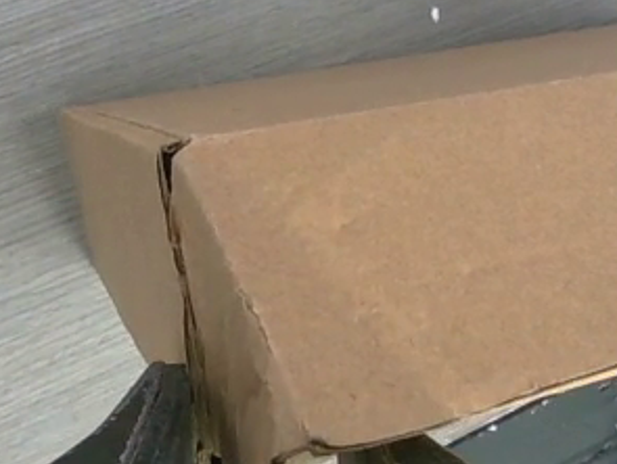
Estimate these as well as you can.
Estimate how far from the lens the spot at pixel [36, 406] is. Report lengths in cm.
30.6
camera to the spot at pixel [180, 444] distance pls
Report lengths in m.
0.114
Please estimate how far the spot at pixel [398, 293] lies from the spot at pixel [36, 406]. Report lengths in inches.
9.1
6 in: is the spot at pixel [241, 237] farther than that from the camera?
no
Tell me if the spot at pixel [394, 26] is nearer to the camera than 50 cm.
yes
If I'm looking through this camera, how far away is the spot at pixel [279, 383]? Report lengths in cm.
10.5
